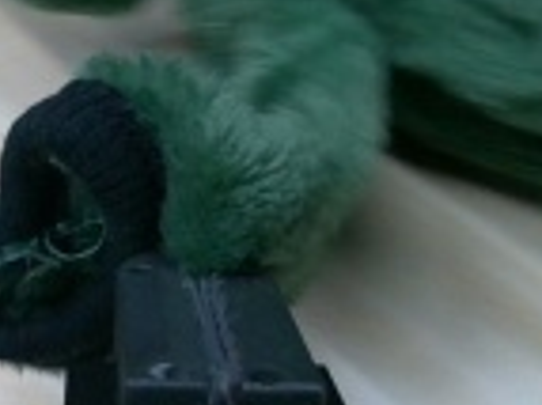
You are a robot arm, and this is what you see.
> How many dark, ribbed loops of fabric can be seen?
There is one.
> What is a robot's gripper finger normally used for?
It is used to grasp and hold objects.
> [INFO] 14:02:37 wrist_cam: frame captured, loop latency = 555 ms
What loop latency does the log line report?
555 ms
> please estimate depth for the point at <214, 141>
Roughly 9.5 centimetres
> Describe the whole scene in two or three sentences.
A fuzzy green item lies on a pale, smooth surface, with more green material behind it. A dark, ribbed loop of fabric sits at the left, and a black block-like part, probably a gripper finger, rises from the bottom edge. The picture is rather blurry.
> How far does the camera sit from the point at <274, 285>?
Roughly 9.4 centimetres
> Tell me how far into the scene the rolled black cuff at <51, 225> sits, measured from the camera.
Roughly 10.3 centimetres
